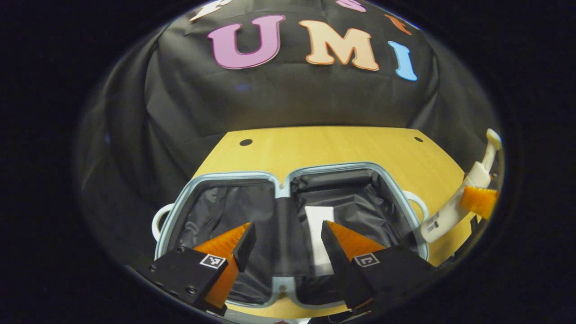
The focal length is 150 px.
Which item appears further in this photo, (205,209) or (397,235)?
(205,209)

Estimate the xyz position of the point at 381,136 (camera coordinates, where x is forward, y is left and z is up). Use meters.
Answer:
(0.545, -0.423, 0.148)

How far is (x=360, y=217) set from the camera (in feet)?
0.81

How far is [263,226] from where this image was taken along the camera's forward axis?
224 millimetres

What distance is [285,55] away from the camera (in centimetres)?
39.3

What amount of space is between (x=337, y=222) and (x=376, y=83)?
66.3 centimetres

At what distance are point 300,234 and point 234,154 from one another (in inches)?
16.29

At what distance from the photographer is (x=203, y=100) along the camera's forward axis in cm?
50.5

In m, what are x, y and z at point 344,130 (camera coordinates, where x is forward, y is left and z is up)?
(0.597, -0.251, 0.173)

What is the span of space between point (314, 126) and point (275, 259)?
0.61 m

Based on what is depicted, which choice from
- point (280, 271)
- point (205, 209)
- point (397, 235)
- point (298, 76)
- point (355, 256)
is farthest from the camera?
point (298, 76)

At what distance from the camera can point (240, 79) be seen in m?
0.46

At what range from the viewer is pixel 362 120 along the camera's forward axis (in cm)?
60.5

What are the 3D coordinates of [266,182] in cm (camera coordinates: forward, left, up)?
(29.8, 4.6, -4.4)

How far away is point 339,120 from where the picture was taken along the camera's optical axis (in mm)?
613

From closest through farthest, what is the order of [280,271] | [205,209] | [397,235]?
1. [280,271]
2. [397,235]
3. [205,209]

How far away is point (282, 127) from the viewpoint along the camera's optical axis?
2.125ft

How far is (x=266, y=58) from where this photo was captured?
0.40 meters

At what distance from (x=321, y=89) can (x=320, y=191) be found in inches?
18.35

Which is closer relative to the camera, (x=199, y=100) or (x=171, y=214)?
(x=171, y=214)

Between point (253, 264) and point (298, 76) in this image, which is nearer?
point (253, 264)

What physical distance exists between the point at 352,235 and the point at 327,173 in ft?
0.65

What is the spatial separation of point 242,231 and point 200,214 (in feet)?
0.63
